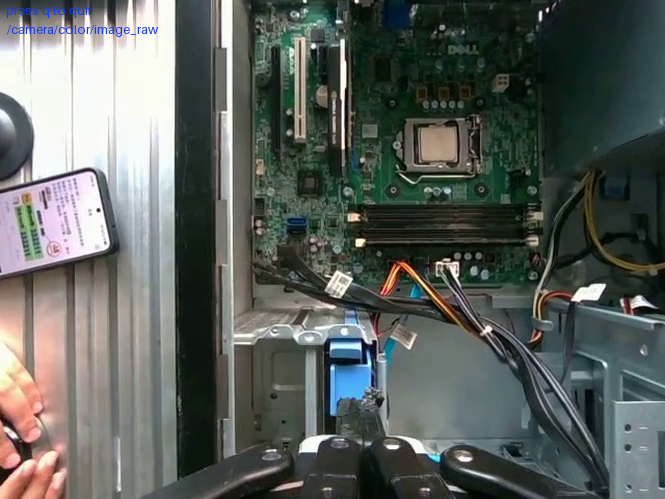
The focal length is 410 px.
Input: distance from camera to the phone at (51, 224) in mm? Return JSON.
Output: {"answer_mm": 362}
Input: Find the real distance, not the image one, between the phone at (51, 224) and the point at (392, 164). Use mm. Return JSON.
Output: {"answer_mm": 306}
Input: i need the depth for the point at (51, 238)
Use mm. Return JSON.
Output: {"answer_mm": 362}
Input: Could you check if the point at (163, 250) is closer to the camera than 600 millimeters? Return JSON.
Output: {"answer": true}
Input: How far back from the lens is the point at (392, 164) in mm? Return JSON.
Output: {"answer_mm": 351}
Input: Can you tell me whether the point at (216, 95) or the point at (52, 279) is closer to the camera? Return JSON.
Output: {"answer": "point at (216, 95)"}
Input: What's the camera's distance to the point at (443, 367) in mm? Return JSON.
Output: {"answer_mm": 368}
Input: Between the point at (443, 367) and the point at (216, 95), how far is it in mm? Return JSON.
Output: {"answer_mm": 291}
